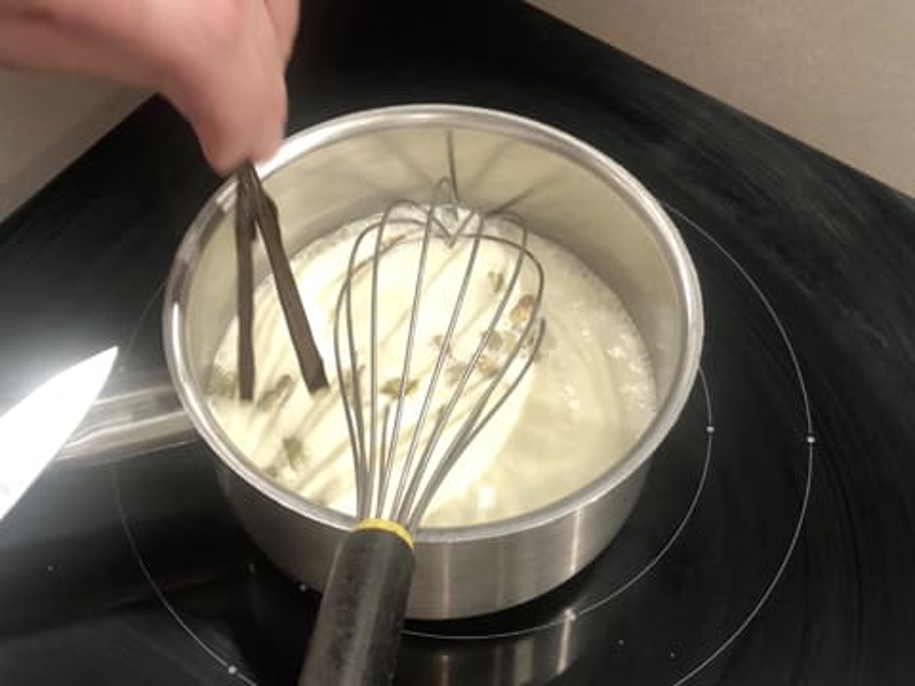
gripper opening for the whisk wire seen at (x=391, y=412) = 5.8 cm
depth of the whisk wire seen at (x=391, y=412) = 51.5 cm
